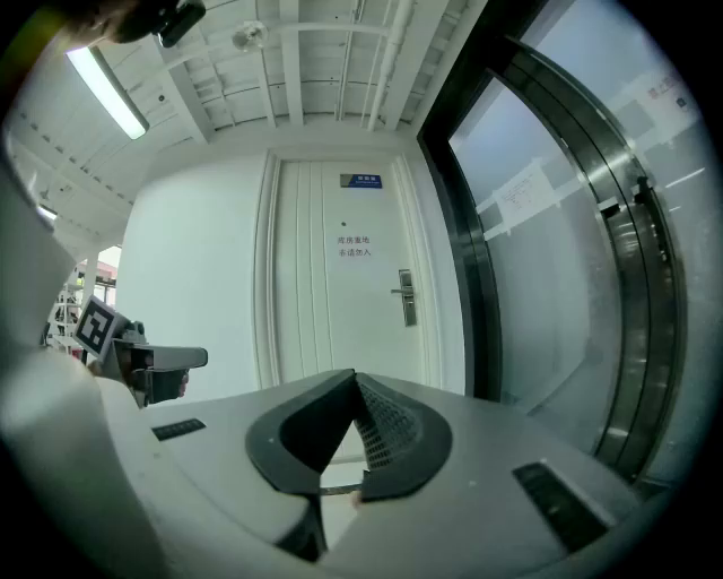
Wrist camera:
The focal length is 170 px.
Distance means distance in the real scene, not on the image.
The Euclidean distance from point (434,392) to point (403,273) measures 97 centimetres.
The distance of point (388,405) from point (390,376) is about 96 centimetres.
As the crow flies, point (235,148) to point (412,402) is 171 centimetres.
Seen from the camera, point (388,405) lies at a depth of 7 centimetres.
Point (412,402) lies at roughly 7 centimetres from the camera.
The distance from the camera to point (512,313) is 76 centimetres.
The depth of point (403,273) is 101 centimetres.
